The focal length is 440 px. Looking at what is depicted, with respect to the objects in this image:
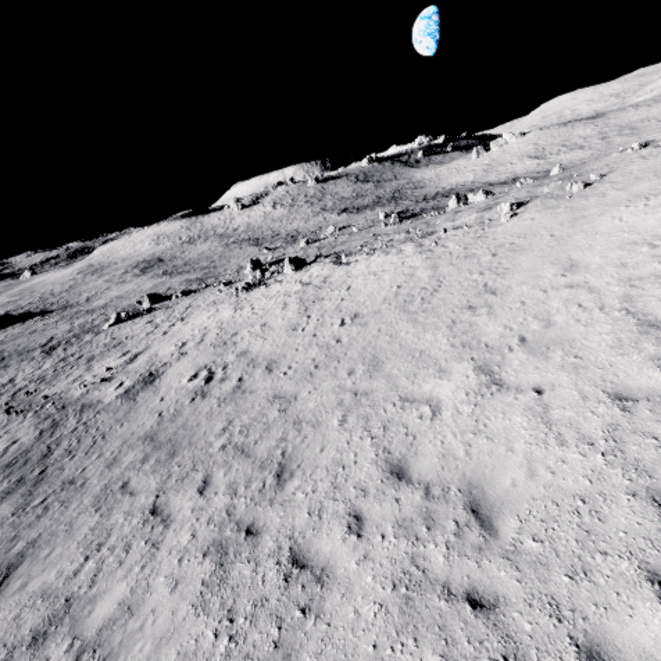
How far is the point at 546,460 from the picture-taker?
6.90 meters

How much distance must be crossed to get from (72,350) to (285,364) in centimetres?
2548

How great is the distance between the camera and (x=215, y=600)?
7023 millimetres

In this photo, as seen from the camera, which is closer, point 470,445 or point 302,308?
point 470,445

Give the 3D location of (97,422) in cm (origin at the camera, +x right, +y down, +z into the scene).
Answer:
(-809, 317, 1591)

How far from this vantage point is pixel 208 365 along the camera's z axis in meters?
17.5

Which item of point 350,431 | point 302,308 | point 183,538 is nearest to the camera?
point 183,538

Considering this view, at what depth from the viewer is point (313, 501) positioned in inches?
323

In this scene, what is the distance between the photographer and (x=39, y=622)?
795 cm

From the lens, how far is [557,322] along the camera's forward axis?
394 inches

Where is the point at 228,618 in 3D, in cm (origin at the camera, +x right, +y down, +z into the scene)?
(-145, 410, 665)

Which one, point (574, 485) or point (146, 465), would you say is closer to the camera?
point (574, 485)

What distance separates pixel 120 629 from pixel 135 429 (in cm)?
769

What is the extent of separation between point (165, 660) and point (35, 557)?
5094mm

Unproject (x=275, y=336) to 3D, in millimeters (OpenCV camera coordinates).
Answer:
(-2162, 206, 17761)

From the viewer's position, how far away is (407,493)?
7.47 meters

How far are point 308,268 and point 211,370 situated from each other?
14.8 metres

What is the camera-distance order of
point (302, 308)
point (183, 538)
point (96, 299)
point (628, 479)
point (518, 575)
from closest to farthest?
point (518, 575), point (628, 479), point (183, 538), point (302, 308), point (96, 299)

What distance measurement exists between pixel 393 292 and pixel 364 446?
8740 millimetres

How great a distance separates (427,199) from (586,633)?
2737 inches

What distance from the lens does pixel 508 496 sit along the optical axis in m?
6.63

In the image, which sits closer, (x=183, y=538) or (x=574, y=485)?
(x=574, y=485)

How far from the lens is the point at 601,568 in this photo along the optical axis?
5238 mm
